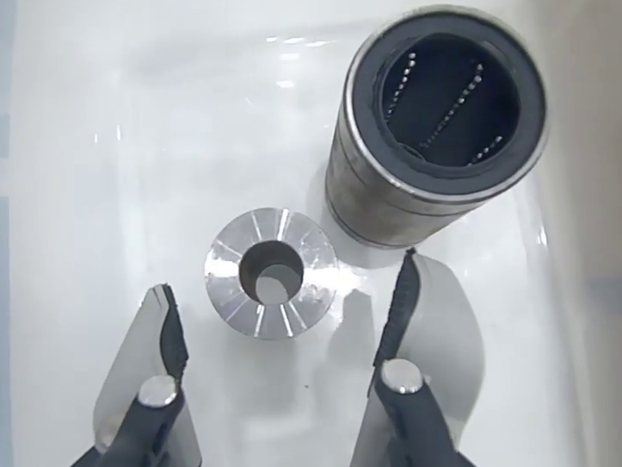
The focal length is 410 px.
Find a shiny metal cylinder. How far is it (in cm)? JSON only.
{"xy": [440, 123], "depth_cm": 13.1}
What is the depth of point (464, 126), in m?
0.122
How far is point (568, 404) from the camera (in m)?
0.159
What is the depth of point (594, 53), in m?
0.129
